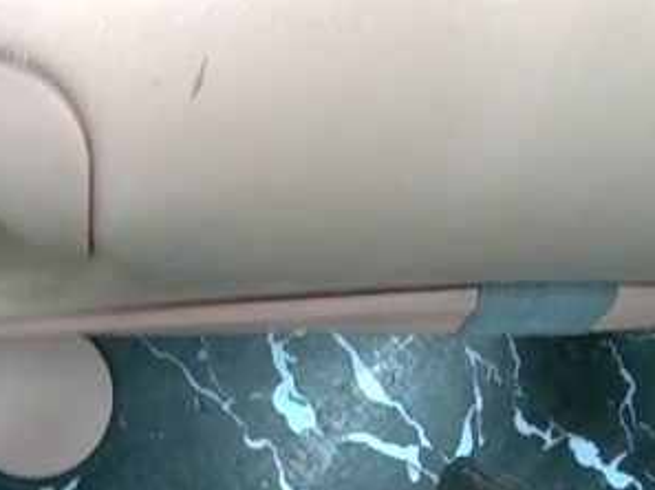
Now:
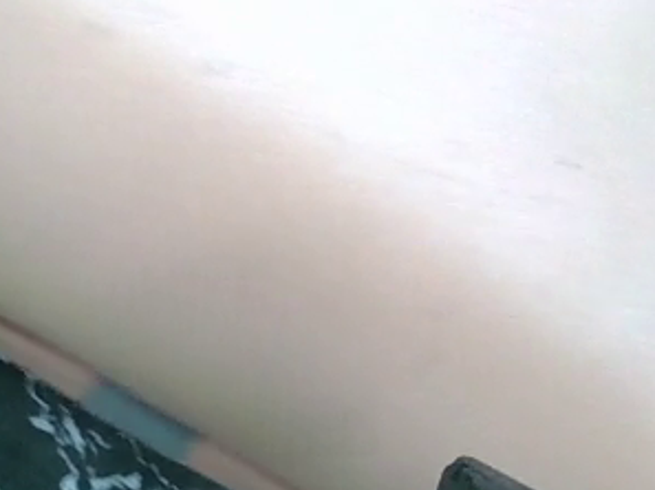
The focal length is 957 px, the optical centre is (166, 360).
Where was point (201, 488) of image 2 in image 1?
hidden
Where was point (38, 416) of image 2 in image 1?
out of view
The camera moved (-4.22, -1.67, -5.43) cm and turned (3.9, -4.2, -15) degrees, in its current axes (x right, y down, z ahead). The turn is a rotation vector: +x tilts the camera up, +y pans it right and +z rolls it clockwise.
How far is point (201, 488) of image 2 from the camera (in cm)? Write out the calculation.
In image 1: hidden, so can't triangulate
Depth ≈ 38.6 cm
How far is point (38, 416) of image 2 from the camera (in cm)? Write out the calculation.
In image 1: out of view, so can't triangulate
Depth ≈ 38.5 cm
